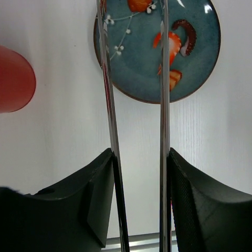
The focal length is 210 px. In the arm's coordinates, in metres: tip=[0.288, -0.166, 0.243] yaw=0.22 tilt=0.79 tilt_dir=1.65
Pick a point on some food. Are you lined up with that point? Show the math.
Food: pixel (170, 44)
Where the gripper would land, going straight down: (124, 125)
Error right in the picture ~ 0.078 m
Error up in the picture ~ 0.138 m
Picture right, in the arm's axes = (cos(yaw), sin(yaw)) = (cos(0.22), sin(0.22)) = (0.976, 0.218)
Picture up, in the arm's axes = (-sin(yaw), cos(yaw)) = (-0.218, 0.976)
Move = error right * picture right + error up * picture up = 0.078 * (0.976, 0.218) + 0.138 * (-0.218, 0.976) = (0.046, 0.152) m
New position = tip + move = (0.288, -0.166) + (0.046, 0.152) = (0.334, -0.014) m
Length of the move = sqrt(0.046**2 + 0.152**2) = 0.159 m
Lined up (within 0.02 m)? 0.159 >= 0.02, so no
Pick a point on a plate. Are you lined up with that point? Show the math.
Plate: pixel (141, 63)
Where the gripper would land, going straight down: (124, 125)
Error right in the picture ~ 0.029 m
Error up in the picture ~ 0.108 m
Picture right, in the arm's axes = (cos(yaw), sin(yaw)) = (cos(0.22), sin(0.22)) = (0.976, 0.218)
Picture up, in the arm's axes = (-sin(yaw), cos(yaw)) = (-0.218, 0.976)
Move = error right * picture right + error up * picture up = 0.029 * (0.976, 0.218) + 0.108 * (-0.218, 0.976) = (0.005, 0.112) m
New position = tip + move = (0.288, -0.166) + (0.005, 0.112) = (0.293, -0.054) m
Length of the move = sqrt(0.005**2 + 0.112**2) = 0.112 m
Lined up (within 0.02 m)? 0.112 >= 0.02, so no
